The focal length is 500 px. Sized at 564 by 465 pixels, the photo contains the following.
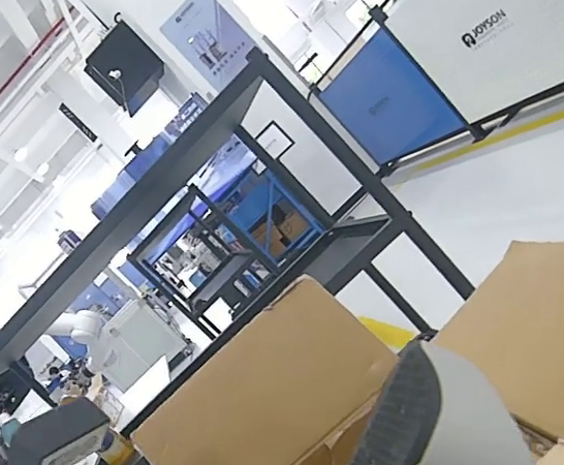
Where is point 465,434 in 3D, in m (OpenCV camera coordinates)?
(0.029, 0.033, 0.085)

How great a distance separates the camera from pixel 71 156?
5349 millimetres

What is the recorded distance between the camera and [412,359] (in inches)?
4.02

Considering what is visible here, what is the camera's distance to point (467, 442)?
0.276ft

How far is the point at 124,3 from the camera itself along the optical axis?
134.65 inches

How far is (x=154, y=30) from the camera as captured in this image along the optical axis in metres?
3.42

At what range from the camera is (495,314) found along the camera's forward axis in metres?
0.36

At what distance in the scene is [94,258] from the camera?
33.04 inches

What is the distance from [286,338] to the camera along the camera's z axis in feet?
1.48

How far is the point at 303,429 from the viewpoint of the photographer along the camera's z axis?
0.42m

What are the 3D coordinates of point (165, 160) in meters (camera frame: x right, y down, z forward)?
(-0.191, -0.110, 0.815)

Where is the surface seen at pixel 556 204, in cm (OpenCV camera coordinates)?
(104.0, -8.7, 222.8)
